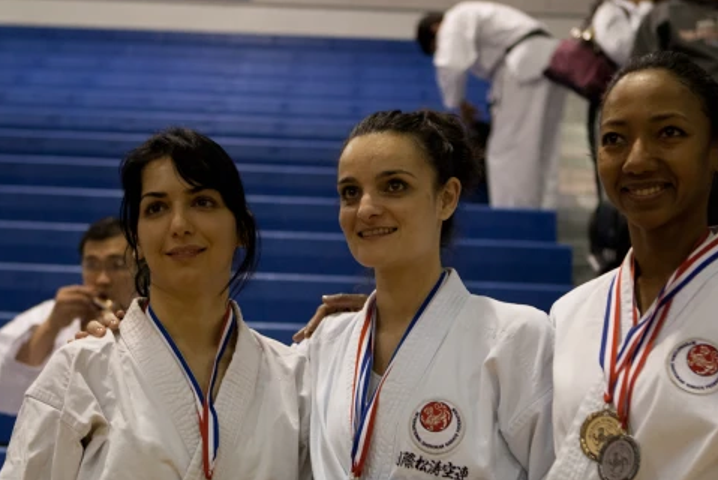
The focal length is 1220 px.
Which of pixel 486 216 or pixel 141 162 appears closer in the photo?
pixel 141 162

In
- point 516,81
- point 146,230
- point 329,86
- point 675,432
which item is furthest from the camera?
point 329,86

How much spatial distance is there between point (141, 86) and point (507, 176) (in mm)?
3504

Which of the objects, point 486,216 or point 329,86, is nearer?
point 486,216

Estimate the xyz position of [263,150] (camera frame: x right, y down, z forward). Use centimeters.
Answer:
(-52, -48, 665)

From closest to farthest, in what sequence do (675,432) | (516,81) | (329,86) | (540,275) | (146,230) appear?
(675,432)
(146,230)
(540,275)
(516,81)
(329,86)

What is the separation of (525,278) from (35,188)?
2.46 meters

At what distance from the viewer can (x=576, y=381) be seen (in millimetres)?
1786

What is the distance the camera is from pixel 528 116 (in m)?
6.03

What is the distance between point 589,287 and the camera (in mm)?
1972

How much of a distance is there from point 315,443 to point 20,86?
23.6ft

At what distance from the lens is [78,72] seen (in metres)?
9.09

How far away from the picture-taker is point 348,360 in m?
2.06

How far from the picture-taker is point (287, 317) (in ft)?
15.3

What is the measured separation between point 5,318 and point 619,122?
3.15 meters

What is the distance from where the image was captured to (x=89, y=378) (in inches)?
77.5

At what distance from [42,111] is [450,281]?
629 cm

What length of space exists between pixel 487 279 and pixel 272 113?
11.1ft

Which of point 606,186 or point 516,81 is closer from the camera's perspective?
point 606,186

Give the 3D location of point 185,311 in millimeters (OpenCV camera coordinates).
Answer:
(-298, 122, 2087)

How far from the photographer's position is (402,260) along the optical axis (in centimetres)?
203

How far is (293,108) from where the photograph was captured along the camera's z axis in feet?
27.0

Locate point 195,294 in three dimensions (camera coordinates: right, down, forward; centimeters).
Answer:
(-28, 9, 207)
